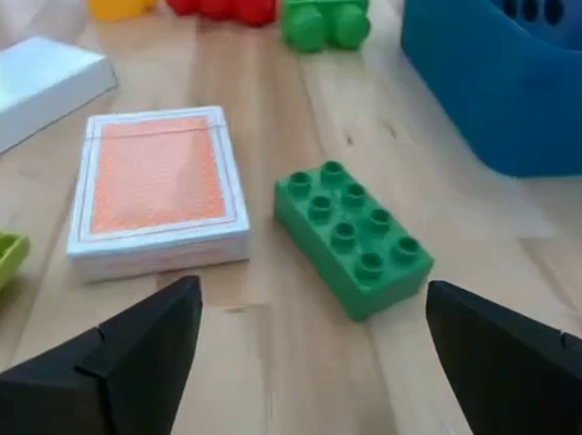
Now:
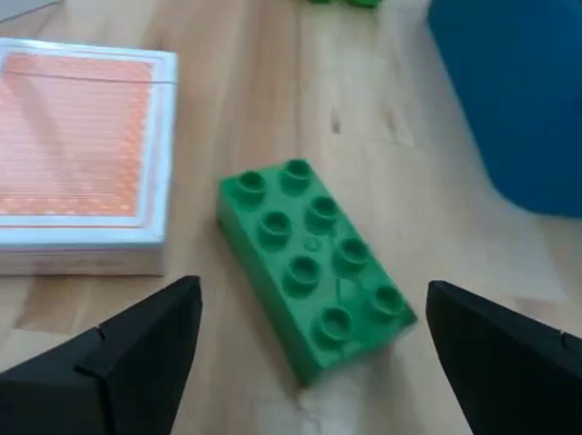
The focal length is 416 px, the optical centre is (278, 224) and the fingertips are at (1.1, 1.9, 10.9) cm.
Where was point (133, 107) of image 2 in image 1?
[202, 146]
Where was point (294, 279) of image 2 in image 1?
[339, 237]
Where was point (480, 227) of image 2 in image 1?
[476, 193]
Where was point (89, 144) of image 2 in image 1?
[179, 175]
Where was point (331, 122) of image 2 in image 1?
[345, 138]
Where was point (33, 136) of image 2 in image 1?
[139, 176]
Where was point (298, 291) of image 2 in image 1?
[342, 247]
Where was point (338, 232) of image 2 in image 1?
[367, 206]
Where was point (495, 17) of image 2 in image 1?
[454, 38]
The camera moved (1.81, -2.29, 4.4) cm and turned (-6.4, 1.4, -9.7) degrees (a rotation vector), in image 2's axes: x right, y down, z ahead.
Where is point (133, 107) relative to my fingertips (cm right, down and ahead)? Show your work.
In image 1: (202, 146)
Lens distortion: small
With the camera's turn undone = (202, 146) rotated by (6.4, -1.4, 9.7) degrees = (208, 83)
Parallax in x = 208 − 133 = 75 px
Pixels from centre = 208 − 278 = -70 px
Depth = (focal length × move right − pixels from centre × move ahead) ÷ parallax = (416 × 1.81 − (-70) × 4.4) ÷ 75 = (752.96 − (-308)) ÷ 75 = 1060.96 ÷ 75 = 14.1 cm
Right of the camera = (x − centre x) × depth ÷ focal length = (133 − 278) × 14.1 ÷ 416 = -4.9 cm
Down from the camera = (y − centre y) × depth ÷ focal length = (107 − 224) × 14.1 ÷ 416 = -4.0 cm
Offset = (right, down, depth) − fingertips = (-4.9, -4.0, 14.1) − (1.1, 1.9, 10.9) = (-6.0, -5.9, 3.2) cm
Is that point where the fingertips would close? no
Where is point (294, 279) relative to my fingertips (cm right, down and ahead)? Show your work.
In image 1: (339, 237)
Lens distortion: small
With the camera's turn undone = (339, 237) rotated by (6.4, -1.4, 9.7) degrees = (330, 200)
Parallax in y = 200 − 279 = -79 px
Pixels from centre = 200 − 224 = -24 px
Depth = (focal length × move down − pixels from centre × move ahead) ÷ parallax = (416 × (-2.29) − (-24) × 4.4) ÷ (-79) = (-952.64 − (-105.6)) ÷ (-79) = -847.04 ÷ (-79) = 10.7 cm
Right of the camera = (x − centre x) × depth ÷ focal length = (294 − 278) × 10.7 ÷ 416 = 0.4 cm
Down from the camera = (y − centre y) × depth ÷ focal length = (279 − 224) × 10.7 ÷ 416 = 1.4 cm
Offset = (right, down, depth) − fingertips = (0.4, 1.4, 10.7) − (1.1, 1.9, 10.9) = (-0.7, -0.5, -0.2) cm
Is that point where the fingertips would close? yes
